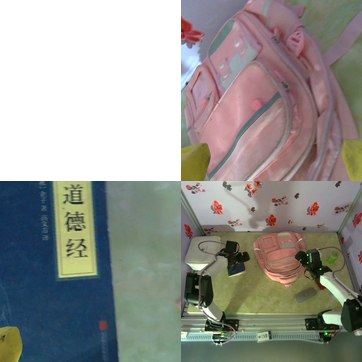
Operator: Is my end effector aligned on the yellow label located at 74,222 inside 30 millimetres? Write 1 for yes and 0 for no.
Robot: 0
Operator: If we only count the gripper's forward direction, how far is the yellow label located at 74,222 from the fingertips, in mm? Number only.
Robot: 92
